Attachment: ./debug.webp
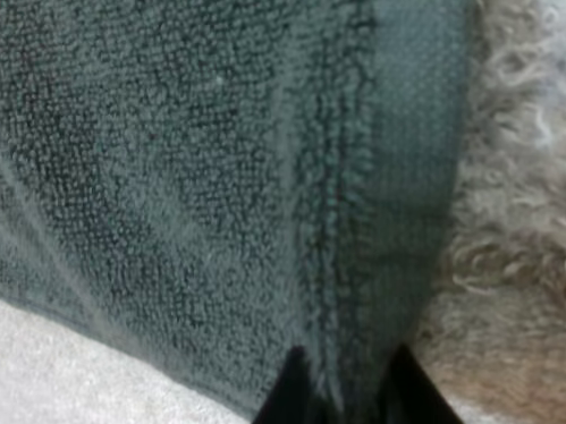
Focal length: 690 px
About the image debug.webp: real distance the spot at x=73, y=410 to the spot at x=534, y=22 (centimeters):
20.2
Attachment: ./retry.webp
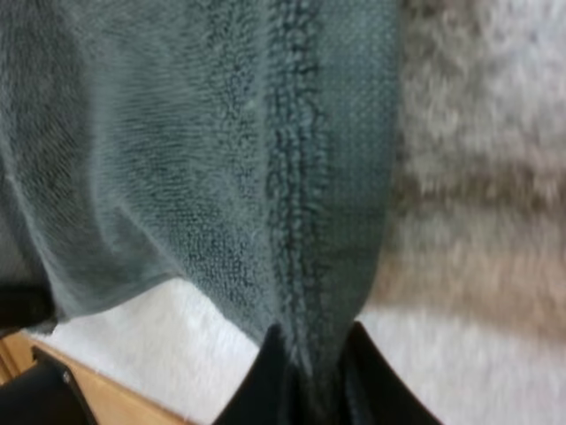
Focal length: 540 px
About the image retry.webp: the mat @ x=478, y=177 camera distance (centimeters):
9.9
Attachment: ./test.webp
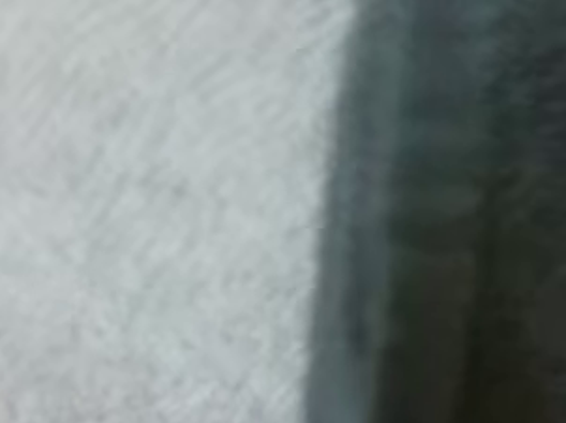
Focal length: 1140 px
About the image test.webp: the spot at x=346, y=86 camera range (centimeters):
17.5
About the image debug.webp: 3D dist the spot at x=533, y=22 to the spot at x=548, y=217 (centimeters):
2.5
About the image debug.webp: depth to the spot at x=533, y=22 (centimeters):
8.3
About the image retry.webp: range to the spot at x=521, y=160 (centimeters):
9.3
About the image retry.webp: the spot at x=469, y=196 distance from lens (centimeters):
10.2
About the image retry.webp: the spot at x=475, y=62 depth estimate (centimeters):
9.0
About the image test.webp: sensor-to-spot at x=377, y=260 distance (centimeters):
17.6
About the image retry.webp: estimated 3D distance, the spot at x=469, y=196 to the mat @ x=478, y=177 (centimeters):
0.5
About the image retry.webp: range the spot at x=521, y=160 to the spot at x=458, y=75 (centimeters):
1.8
